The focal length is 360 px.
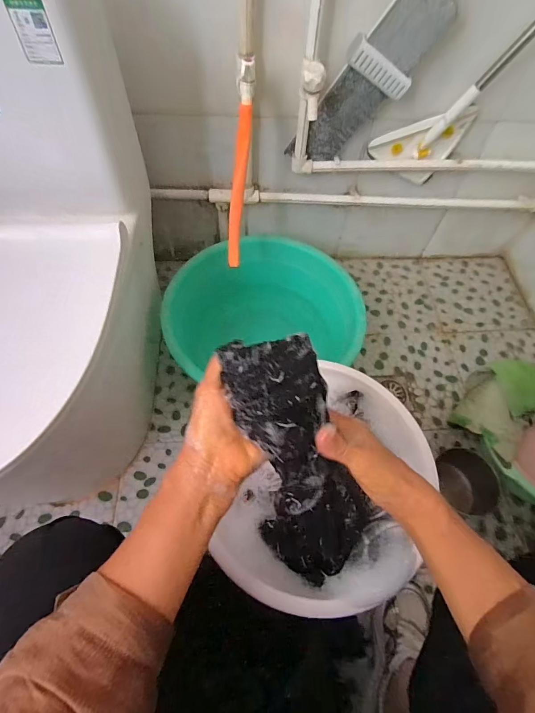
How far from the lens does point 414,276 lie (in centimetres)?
117.5

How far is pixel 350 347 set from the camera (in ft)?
2.700

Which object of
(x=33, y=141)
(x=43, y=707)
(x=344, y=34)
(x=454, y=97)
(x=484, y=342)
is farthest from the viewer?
(x=484, y=342)

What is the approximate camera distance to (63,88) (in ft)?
1.687

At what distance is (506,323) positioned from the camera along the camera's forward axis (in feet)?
3.624

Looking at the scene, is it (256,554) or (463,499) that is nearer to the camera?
(256,554)

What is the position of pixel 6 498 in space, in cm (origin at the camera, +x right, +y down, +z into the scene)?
(-57.7, 31.5, 79.1)

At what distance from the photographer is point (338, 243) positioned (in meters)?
1.136

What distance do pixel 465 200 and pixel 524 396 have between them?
574 millimetres

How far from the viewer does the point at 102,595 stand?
27.1 cm

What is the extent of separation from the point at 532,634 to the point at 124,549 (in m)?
0.326

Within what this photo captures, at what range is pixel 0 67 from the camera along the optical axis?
1.614ft

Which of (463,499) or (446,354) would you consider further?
(446,354)

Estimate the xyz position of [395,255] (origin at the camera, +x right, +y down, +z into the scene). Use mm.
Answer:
(425, -335, 1187)

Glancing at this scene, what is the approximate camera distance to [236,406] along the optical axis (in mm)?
320

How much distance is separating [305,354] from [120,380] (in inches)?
22.99

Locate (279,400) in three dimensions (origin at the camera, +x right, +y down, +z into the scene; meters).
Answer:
(0.010, 0.038, 0.312)

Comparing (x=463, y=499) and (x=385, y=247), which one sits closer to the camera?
(x=463, y=499)

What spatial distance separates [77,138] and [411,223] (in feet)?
2.972

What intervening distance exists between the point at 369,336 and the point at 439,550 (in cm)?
77.5

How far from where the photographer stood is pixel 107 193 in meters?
0.637

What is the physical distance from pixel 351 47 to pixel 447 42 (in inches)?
7.76

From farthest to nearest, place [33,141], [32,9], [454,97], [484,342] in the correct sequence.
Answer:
[484,342] → [454,97] → [33,141] → [32,9]
